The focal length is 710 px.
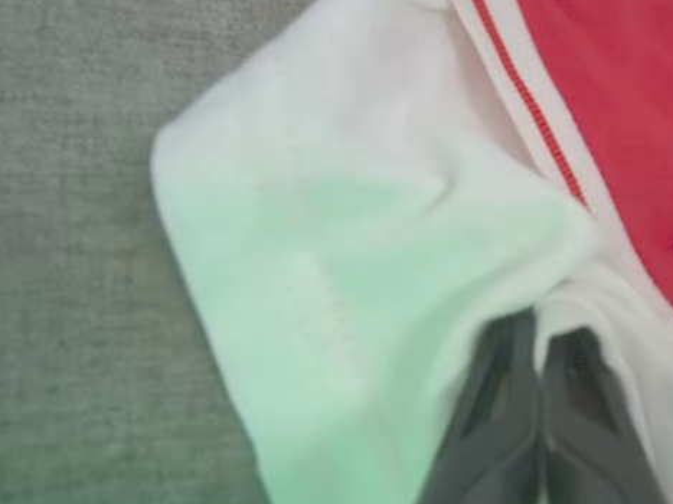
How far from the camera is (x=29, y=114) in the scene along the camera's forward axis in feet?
0.392

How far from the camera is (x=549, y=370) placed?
0.081 metres

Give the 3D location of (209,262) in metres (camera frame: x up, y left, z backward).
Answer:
(-0.001, 0.017, -0.112)

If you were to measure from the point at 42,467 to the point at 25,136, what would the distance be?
47 millimetres

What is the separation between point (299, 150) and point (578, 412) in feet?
0.195

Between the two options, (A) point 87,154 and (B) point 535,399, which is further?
(A) point 87,154

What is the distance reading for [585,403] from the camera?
77 mm

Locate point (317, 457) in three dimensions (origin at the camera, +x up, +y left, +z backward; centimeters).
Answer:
(-2.8, 0.2, -10.3)

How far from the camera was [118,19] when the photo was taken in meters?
0.128

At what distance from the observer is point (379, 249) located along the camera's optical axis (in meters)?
0.105

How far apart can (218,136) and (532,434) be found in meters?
0.067

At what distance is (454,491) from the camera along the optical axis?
70 millimetres

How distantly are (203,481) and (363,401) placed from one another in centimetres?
2.5

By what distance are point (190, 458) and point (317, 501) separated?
0.72 inches

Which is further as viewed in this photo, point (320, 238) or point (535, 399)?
point (320, 238)

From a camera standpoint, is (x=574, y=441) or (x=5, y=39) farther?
(x=5, y=39)

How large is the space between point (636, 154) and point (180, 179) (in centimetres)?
8.0

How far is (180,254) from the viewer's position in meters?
0.114

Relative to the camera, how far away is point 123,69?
4.90 inches

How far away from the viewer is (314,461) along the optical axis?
103mm

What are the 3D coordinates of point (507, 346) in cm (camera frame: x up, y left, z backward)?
(-1.2, -2.0, -8.6)
